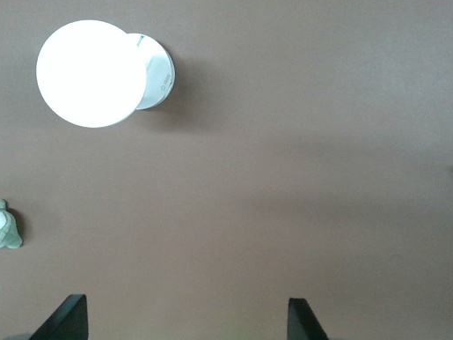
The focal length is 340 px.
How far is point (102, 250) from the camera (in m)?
0.67
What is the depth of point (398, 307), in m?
0.68
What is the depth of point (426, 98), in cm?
57.0
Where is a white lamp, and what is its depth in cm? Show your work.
Position in the image: (99, 72)
Endpoints: (87, 126), (119, 28)
Size in pixels = √((119 - 87)² + (126 - 28)²) = 103 px
Physical size ≈ 11.2 cm
Distance from the camera = focal length × physical size / size in pixels = 340 × 11.2 / 103 = 37.0 cm
